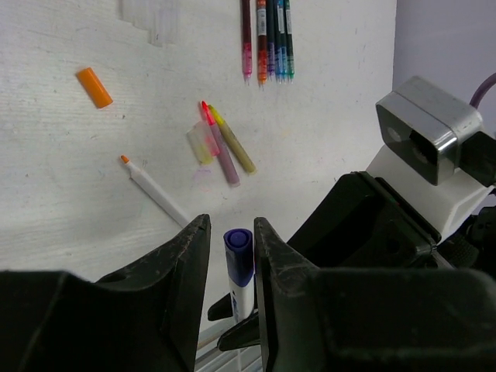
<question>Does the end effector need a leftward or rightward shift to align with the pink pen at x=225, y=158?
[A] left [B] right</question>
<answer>A</answer>
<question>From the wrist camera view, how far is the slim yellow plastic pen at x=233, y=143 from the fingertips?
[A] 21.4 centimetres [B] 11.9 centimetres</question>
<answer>A</answer>
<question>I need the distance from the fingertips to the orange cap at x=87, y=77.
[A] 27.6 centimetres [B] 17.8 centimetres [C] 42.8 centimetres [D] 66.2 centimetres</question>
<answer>B</answer>
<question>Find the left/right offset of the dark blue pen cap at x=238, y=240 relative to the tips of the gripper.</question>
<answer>0.4 centimetres right.</answer>
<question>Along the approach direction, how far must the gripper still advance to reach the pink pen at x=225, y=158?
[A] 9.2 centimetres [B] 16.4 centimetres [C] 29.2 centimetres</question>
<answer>B</answer>
